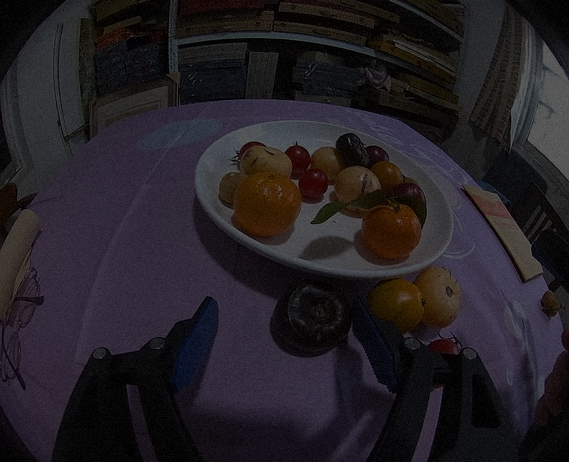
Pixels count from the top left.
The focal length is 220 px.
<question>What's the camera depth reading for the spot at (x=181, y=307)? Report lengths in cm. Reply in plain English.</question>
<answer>It's 12.8cm away.</answer>
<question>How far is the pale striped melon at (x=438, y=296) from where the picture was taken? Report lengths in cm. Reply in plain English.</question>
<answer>Close to 11.3cm.</answer>
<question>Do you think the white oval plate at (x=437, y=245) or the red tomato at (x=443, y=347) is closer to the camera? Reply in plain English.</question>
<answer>The red tomato.</answer>
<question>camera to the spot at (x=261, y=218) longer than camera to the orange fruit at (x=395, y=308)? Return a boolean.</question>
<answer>True</answer>
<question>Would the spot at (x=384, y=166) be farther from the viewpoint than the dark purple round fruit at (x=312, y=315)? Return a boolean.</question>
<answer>True</answer>
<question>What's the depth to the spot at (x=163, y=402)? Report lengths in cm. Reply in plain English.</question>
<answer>4.3cm from the camera.</answer>
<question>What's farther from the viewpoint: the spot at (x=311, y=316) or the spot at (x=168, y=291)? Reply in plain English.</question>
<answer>The spot at (x=168, y=291) lies farther out.</answer>
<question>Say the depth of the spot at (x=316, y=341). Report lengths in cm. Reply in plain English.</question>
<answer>I'd estimate 10.6cm.</answer>
